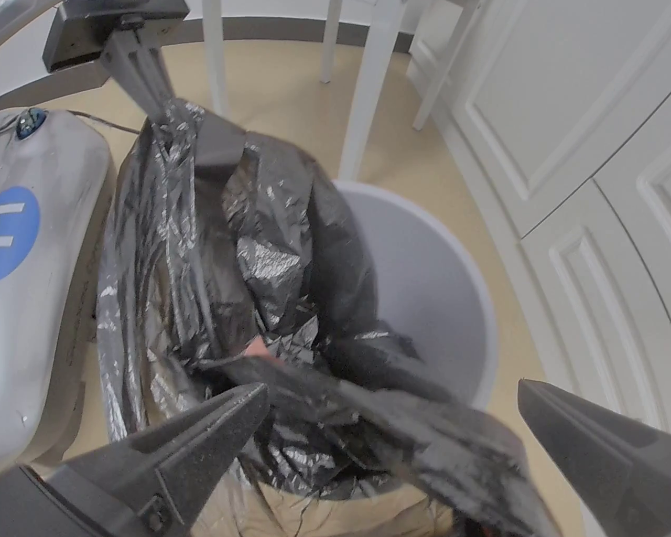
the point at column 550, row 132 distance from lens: 32.0 cm
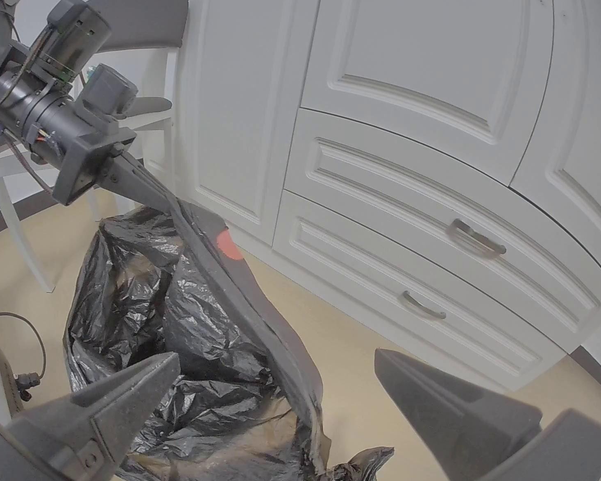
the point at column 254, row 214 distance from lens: 57.8 cm
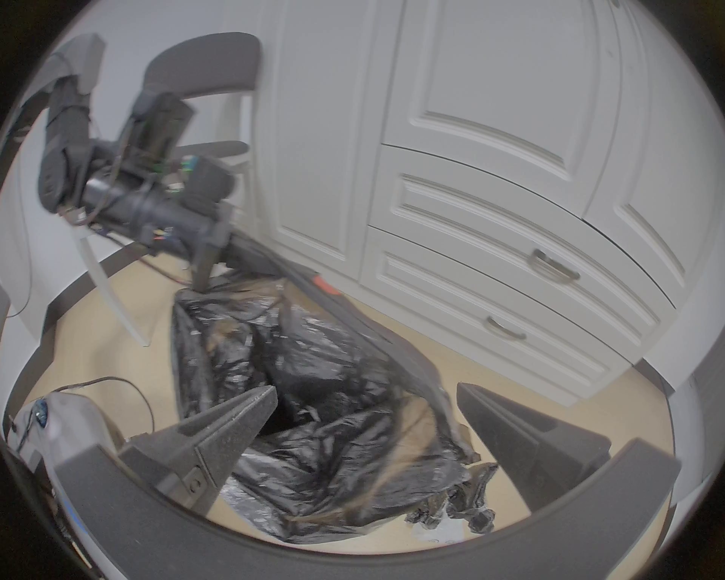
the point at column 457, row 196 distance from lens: 31.8 cm
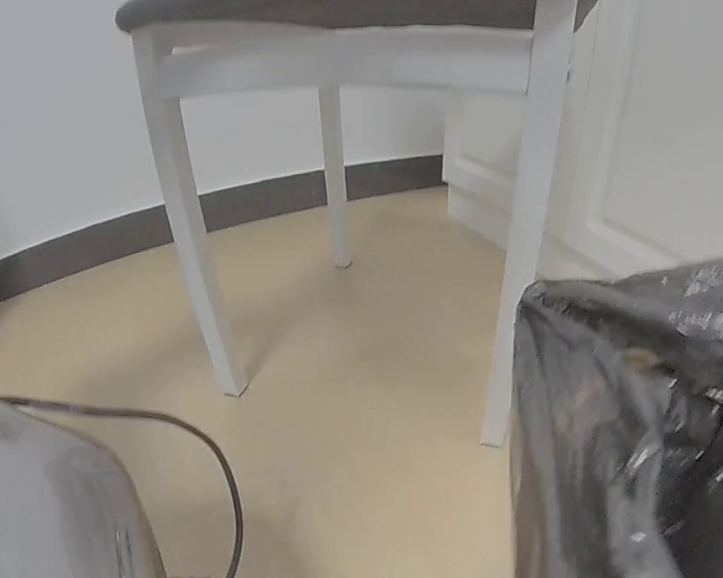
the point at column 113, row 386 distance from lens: 61.2 cm
